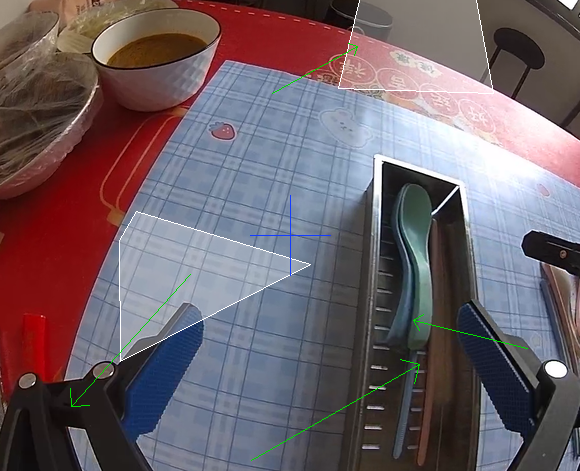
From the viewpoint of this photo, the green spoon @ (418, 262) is 240 millimetres away.
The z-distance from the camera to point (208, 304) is 226 millimetres.
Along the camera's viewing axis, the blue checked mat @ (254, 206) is 273 millimetres out.
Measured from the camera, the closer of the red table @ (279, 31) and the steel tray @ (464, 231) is the steel tray.
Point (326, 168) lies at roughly 307 millimetres from the camera.
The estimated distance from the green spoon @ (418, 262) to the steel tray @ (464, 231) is 55 millimetres.
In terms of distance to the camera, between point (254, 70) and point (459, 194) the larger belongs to point (254, 70).
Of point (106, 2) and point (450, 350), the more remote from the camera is point (106, 2).
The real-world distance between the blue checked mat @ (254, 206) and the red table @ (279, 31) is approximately 345 millimetres.
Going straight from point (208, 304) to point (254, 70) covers 301 millimetres.
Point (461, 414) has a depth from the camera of 181 millimetres.
